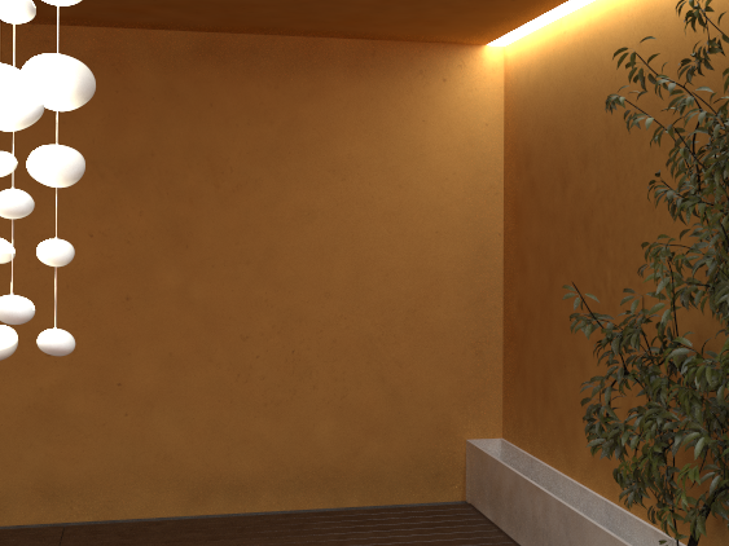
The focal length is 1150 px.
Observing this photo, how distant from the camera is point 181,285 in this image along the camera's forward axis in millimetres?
7185

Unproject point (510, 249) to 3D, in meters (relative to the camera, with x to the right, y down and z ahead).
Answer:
(0.95, -0.16, 7.41)

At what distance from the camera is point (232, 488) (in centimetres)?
729

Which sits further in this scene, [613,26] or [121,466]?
[121,466]

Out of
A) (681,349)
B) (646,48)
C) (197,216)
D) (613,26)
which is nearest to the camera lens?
(681,349)

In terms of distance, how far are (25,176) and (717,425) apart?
14.7ft

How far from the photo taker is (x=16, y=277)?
7.00 metres

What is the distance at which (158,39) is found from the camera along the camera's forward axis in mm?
7101

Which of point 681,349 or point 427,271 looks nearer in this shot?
point 681,349

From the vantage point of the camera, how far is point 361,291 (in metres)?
7.40

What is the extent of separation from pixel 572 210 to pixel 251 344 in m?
2.24

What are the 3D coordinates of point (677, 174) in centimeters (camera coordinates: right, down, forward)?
(128, -40, 460)

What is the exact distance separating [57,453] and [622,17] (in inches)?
165

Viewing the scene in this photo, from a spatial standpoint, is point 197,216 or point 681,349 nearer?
point 681,349

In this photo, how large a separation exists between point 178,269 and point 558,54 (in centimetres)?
266

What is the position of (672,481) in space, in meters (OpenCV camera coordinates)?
(1.24, 0.84, 4.59)

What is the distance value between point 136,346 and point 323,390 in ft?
3.90

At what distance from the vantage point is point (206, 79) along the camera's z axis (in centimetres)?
717

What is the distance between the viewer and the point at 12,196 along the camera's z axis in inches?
90.8

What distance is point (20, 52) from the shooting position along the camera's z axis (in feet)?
22.8

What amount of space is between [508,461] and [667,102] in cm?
307

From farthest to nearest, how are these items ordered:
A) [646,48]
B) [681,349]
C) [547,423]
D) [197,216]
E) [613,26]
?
[197,216] > [547,423] > [613,26] > [646,48] > [681,349]

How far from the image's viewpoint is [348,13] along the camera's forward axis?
21.2 ft
